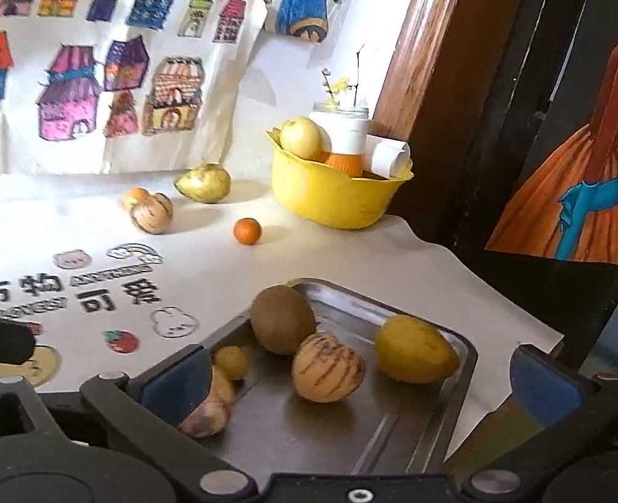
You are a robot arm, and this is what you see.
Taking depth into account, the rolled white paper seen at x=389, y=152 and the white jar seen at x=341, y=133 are eight centimetres apart.
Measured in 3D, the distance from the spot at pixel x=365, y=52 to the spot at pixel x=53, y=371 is sixty-two centimetres.
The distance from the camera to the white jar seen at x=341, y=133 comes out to fifty-nine centimetres.
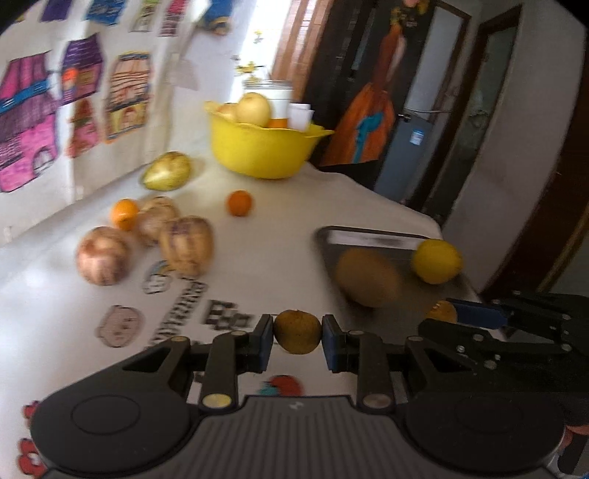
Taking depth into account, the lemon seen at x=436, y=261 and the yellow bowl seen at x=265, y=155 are twenty-eight centimetres apart.
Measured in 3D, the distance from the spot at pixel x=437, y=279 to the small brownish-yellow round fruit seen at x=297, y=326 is twenty-two centimetres.
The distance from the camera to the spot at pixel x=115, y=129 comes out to twenty-three centimetres.
